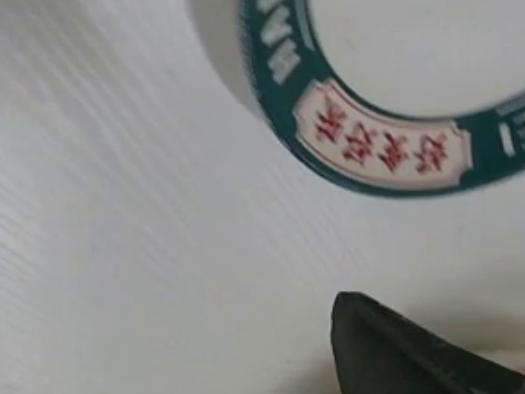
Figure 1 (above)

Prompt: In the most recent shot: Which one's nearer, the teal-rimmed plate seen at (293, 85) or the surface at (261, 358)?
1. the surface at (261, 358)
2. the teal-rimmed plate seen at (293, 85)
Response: 2

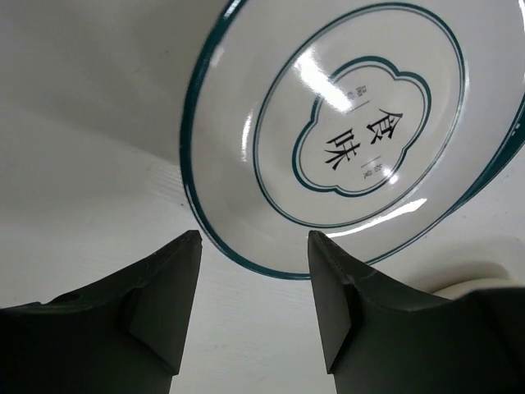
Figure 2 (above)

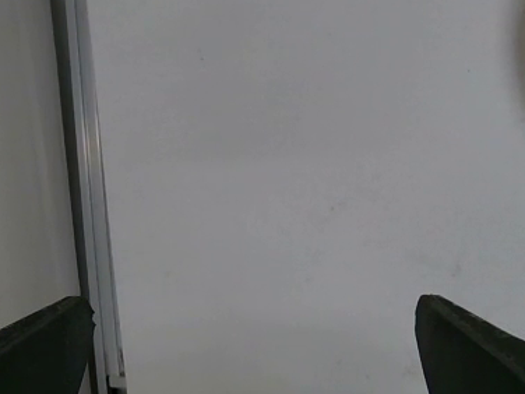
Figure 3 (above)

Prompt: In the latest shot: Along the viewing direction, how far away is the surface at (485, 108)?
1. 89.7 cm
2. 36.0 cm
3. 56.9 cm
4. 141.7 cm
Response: 2

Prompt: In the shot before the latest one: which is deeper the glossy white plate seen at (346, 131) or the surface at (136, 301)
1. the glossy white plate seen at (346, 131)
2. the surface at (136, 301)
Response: 1

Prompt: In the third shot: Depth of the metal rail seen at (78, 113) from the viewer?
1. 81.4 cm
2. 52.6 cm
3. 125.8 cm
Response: 2

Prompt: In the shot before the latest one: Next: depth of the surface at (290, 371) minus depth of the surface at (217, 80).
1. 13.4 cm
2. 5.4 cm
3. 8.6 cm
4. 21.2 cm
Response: 4

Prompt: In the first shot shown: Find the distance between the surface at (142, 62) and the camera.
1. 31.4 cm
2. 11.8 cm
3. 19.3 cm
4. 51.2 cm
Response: 3

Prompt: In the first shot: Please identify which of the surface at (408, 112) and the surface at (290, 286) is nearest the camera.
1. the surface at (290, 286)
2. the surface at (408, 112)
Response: 2

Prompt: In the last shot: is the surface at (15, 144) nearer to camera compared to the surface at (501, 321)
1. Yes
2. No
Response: 2

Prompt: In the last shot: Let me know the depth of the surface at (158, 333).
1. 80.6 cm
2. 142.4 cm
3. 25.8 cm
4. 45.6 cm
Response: 4

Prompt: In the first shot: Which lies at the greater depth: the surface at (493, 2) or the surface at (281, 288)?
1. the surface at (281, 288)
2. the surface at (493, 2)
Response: 1

